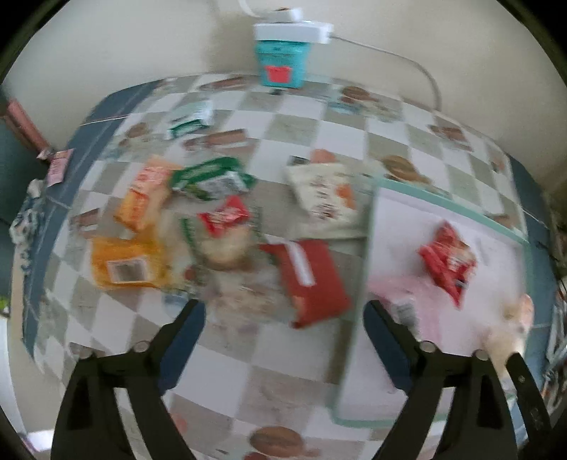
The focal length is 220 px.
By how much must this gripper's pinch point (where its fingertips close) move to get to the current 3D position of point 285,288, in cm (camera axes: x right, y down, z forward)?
(0.3, 0.6, 6.4)

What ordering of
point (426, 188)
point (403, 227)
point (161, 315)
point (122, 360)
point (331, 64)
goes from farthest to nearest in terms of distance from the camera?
point (331, 64) → point (426, 188) → point (403, 227) → point (161, 315) → point (122, 360)

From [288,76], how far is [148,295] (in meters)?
0.372

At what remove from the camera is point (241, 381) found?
166 millimetres

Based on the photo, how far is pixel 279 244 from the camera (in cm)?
18.3

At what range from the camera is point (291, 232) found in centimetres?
21.3

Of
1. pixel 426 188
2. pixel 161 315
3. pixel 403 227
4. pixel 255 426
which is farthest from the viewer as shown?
pixel 426 188

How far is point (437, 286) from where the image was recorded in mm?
169

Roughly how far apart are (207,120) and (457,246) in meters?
0.352

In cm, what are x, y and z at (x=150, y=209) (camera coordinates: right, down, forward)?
(-14.3, -3.6, 20.2)

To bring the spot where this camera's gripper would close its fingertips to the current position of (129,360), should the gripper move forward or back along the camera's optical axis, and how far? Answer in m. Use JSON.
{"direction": "back", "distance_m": 0.073}

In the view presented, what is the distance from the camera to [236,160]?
193 mm

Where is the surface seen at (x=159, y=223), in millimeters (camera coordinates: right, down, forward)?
(-142, -23, 222)

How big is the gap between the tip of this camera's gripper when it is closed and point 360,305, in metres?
0.076

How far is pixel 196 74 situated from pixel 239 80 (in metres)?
0.123

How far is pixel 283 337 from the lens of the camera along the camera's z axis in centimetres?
18.0

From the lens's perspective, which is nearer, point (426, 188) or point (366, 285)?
point (366, 285)

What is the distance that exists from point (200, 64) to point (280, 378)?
56.4cm

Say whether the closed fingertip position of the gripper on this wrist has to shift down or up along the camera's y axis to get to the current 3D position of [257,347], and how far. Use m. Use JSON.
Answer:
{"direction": "down", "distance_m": 0.058}

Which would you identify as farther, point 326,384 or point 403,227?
point 403,227

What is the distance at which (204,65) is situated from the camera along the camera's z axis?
1.086ft

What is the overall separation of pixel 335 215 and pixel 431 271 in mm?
106

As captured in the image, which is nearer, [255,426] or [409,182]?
[255,426]

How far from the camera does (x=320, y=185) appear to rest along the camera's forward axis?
211 mm

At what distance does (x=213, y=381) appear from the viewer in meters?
0.165

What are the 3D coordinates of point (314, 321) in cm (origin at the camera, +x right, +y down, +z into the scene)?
(2.5, 6.1, 16.3)

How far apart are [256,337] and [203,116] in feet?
0.946
